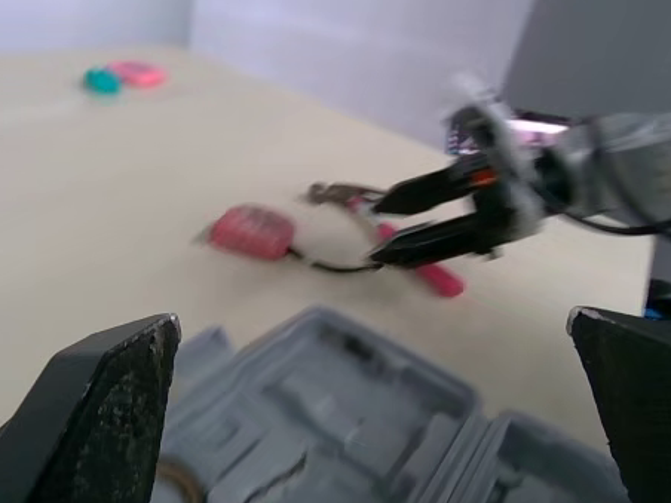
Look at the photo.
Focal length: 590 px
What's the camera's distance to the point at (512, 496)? Roughly 0.271 meters from the viewpoint.
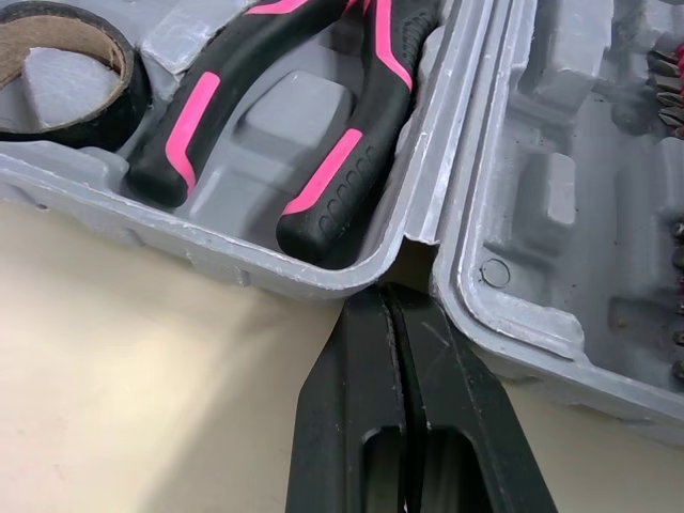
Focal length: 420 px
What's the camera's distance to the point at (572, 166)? Roughly 0.109 meters from the viewpoint.
